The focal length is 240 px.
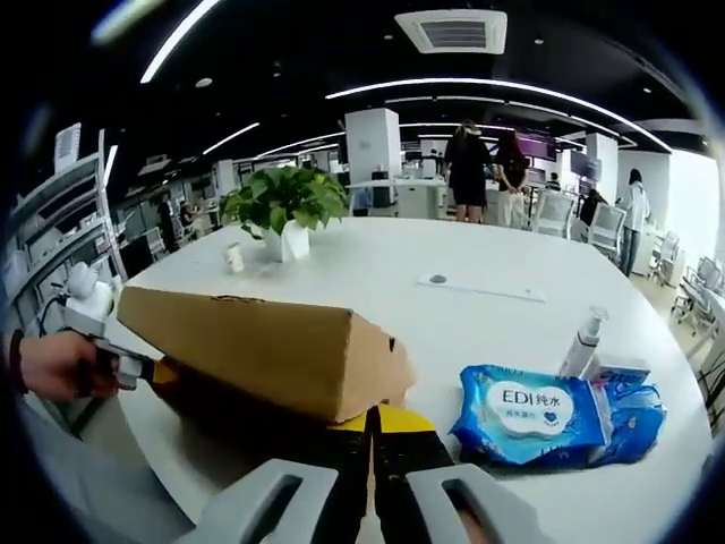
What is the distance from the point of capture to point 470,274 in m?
0.54

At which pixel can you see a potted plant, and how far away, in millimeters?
[283,204], 588 millimeters

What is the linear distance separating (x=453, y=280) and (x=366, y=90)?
4455 mm

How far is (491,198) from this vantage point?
99.21 inches

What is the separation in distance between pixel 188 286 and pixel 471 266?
2.865 feet

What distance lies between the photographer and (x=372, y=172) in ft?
16.58

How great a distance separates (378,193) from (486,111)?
3.69m

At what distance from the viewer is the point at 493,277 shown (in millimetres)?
523

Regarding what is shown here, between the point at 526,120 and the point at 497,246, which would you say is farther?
the point at 526,120

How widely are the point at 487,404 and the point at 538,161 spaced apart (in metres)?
3.72

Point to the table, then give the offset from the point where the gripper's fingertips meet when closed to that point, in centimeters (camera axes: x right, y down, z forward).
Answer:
[477, 295], offset (20.5, -4.9, 33.0)

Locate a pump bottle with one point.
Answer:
[583,337]

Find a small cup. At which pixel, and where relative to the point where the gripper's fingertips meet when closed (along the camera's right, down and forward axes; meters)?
[236, 258], offset (-0.445, -0.161, 0.546)

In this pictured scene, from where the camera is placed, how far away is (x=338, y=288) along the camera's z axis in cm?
52.8

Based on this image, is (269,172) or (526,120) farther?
(526,120)

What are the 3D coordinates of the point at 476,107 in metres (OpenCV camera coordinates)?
(2.452, -4.351, 3.983)

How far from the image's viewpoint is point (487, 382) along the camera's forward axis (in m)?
0.23

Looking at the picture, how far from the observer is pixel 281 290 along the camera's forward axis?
0.54 meters

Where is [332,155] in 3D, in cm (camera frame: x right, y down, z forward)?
(-101.7, -351.1, 540.6)

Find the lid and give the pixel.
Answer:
[259, 347]

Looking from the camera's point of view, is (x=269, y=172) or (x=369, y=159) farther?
(x=369, y=159)

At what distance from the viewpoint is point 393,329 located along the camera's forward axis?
39.0 cm
